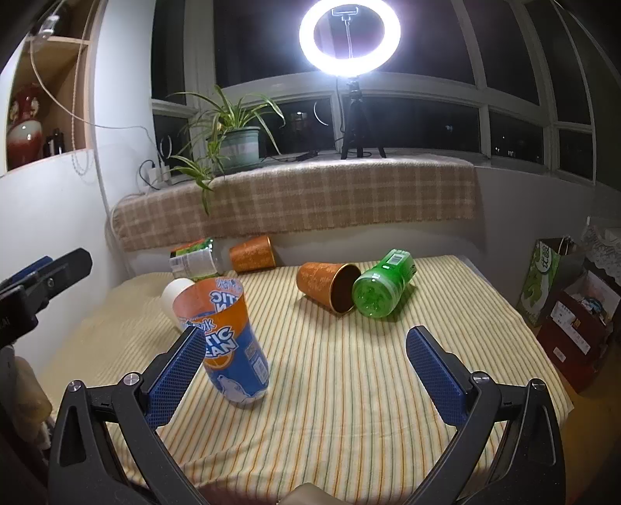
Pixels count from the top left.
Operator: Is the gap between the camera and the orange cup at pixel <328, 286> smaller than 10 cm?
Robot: No
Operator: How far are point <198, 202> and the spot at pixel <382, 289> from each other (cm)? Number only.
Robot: 41.7
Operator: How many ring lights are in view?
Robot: There is one ring light.
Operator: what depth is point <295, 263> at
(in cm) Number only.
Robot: 52.6
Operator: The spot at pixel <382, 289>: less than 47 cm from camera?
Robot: Yes
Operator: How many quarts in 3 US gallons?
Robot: 12 quarts
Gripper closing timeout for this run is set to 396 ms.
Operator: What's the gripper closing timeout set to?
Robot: 396 ms
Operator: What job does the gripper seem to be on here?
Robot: It looks like it's picking up or sorting the cups and containers on the table.
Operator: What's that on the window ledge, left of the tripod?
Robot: A potted plant with long green leaves
